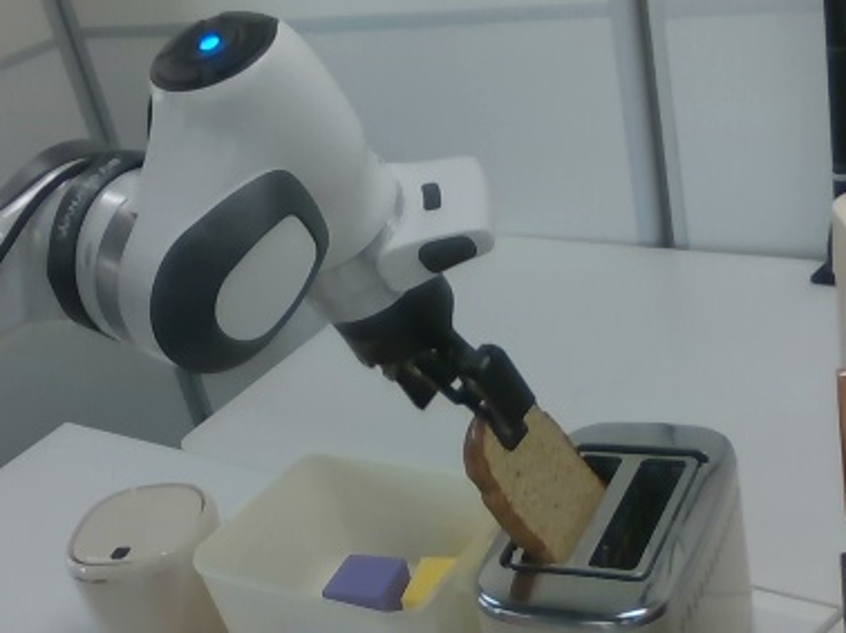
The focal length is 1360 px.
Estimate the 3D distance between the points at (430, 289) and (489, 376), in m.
0.07
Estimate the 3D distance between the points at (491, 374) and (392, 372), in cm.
9.9
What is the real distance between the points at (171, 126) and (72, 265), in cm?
9.3
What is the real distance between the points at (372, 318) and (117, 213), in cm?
17.5
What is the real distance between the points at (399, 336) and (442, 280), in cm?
4.6
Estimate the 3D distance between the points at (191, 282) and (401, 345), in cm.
18.9
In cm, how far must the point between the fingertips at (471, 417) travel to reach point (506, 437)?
4.8
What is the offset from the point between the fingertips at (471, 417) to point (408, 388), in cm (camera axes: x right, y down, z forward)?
-4.4, -2.1, 0.3
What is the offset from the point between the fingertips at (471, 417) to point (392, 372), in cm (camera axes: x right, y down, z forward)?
-5.4, -2.8, -3.8
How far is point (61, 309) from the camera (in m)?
0.75
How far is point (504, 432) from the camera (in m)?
0.91
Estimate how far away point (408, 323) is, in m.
0.82
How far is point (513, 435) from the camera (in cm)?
90.5
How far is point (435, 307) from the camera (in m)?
0.83
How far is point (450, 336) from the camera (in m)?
0.84
